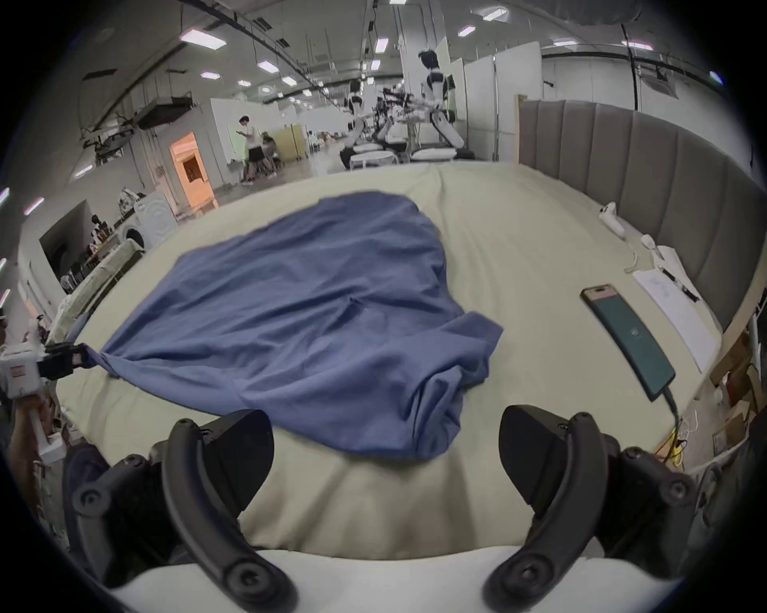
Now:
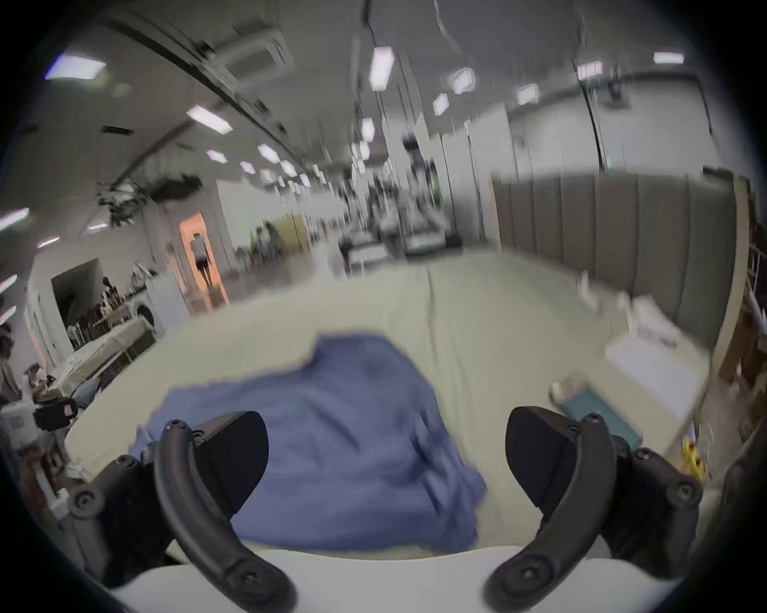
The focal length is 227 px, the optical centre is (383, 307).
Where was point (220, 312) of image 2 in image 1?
[207, 215]
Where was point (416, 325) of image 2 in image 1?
[424, 208]
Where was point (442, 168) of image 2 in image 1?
[460, 92]
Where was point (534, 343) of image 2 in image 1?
[560, 245]
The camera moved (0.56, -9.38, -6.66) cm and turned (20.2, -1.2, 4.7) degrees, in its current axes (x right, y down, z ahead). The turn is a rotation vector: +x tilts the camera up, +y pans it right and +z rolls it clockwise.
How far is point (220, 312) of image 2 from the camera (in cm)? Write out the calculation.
Same point in image 1: (207, 215)
Lens distortion: too large to triangulate
Depth by eye ≈ 107.1 cm
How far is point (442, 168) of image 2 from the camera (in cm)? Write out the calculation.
Same point in image 1: (460, 92)
Lens distortion: too large to triangulate
Depth by eye ≈ 389.1 cm
